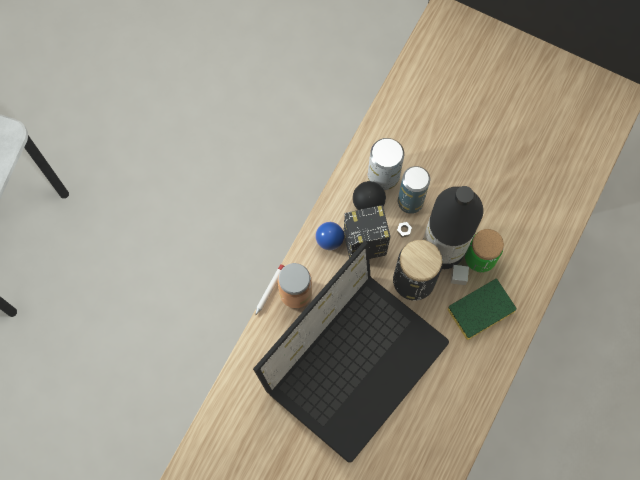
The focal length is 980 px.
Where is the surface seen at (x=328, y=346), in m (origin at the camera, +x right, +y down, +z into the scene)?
(0.016, 0.205, 1.880)

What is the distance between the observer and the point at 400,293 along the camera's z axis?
1.907m

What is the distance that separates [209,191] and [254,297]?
0.355m

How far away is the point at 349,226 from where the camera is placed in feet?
6.022

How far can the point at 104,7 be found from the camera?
3.101m

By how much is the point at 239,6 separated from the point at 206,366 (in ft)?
3.786

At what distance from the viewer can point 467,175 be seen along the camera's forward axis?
6.563 feet

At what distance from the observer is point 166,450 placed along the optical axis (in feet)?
8.802

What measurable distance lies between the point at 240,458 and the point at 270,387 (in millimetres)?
145

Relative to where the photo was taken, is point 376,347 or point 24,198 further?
point 24,198

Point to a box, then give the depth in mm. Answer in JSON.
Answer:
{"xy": [367, 231], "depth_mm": 1833}

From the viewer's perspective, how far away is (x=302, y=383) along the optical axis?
1.860 m

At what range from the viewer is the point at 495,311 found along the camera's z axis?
1888mm

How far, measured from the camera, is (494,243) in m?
1.855

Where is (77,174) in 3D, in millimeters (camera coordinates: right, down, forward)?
(-727, -196, 2929)

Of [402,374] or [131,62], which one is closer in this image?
[402,374]

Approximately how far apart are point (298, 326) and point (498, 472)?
118.3 centimetres
